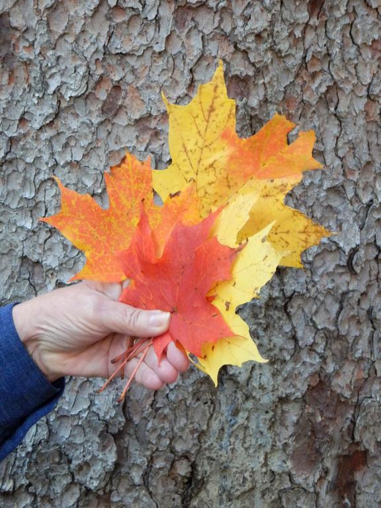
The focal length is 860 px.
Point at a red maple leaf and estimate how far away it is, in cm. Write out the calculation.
Location: (179, 281)
Endpoints: (143, 211), (200, 355)
Apparent span = √((200 - 143)² + (355 - 211)²) = 155 px
Actual span ≈ 11.4 cm
Depth = focal length · actual span / apparent span = 860 · 11.4 / 155 = 63.3 cm
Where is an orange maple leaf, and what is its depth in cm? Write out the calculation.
Location: (118, 217)
Endpoints: (71, 241), (191, 186)
Apparent span = √((191 - 71)² + (241 - 186)²) = 132 px
Actual span ≈ 10.4 cm
Depth = focal length · actual span / apparent span = 860 · 10.4 / 132 = 67.8 cm
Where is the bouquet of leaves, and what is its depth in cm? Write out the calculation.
Location: (198, 226)
Endpoints: (121, 398), (277, 115)
Apparent span = √((277 - 121)² + (398 - 115)²) = 323 px
Actual span ≈ 25.1 cm
Depth = focal length · actual span / apparent span = 860 · 25.1 / 323 = 66.8 cm
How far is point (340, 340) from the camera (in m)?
0.874
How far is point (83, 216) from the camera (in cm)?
68.0
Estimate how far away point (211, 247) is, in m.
0.624
